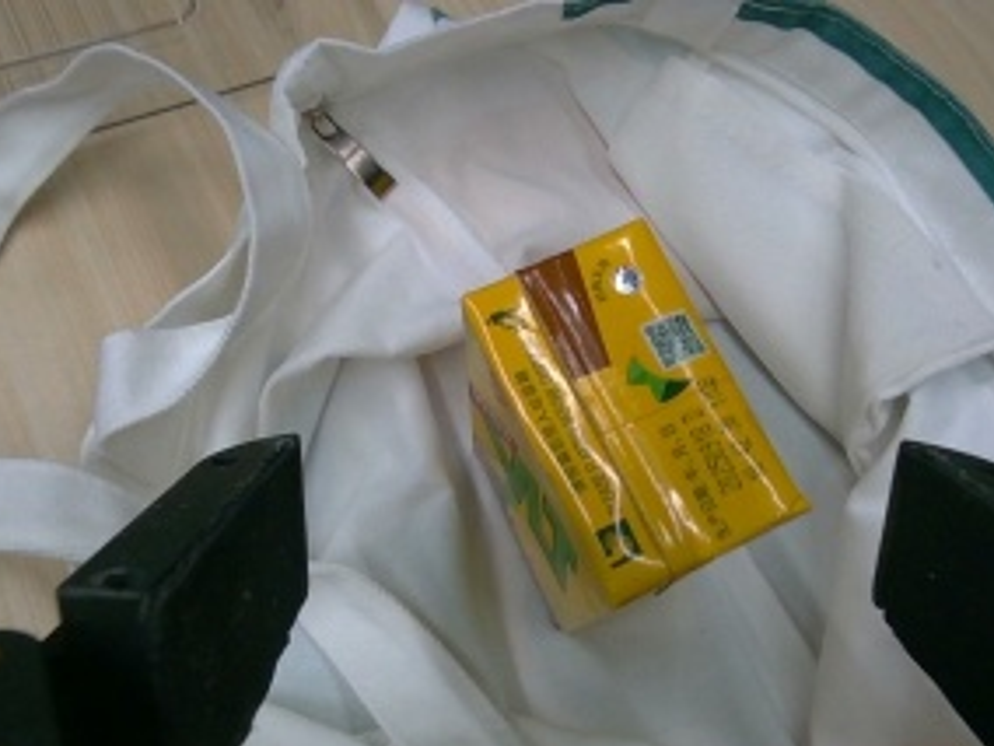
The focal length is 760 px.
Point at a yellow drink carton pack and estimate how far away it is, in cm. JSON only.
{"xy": [621, 460], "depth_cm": 13.3}
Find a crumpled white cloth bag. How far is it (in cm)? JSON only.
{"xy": [827, 264], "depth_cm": 24.1}
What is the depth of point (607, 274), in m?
0.144
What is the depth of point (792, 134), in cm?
25.1
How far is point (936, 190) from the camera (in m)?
0.232
